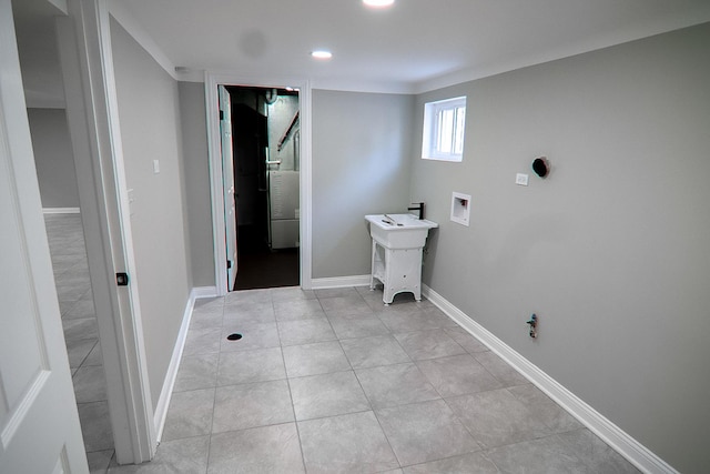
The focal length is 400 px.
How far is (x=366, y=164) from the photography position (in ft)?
13.5

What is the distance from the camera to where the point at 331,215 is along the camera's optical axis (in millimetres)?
4145

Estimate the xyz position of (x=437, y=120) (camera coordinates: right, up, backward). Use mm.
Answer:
(818, 1152, -3939)

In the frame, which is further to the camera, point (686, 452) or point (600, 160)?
point (600, 160)

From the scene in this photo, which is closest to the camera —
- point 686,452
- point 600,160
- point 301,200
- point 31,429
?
point 31,429

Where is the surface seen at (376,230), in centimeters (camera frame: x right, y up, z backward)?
(22, 7, -400)

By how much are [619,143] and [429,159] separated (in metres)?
1.98

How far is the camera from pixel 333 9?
179 cm

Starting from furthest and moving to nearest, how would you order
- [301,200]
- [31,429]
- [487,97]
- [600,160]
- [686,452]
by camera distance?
[301,200] > [487,97] > [600,160] > [686,452] > [31,429]

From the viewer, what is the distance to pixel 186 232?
3658 mm

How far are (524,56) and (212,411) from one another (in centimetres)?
291

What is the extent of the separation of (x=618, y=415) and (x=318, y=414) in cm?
160

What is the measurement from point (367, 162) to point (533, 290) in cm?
214

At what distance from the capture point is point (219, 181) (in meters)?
3.75

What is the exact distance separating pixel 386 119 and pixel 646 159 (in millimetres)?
2569

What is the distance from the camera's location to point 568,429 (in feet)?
7.25

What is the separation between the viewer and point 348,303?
3910mm

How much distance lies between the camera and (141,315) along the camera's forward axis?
1.92 meters

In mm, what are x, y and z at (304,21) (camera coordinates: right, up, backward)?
(-253, 1077, -1992)

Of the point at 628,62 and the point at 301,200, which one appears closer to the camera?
the point at 628,62

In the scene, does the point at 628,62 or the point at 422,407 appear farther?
the point at 422,407

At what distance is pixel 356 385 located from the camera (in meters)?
2.58

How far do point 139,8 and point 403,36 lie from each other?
132cm
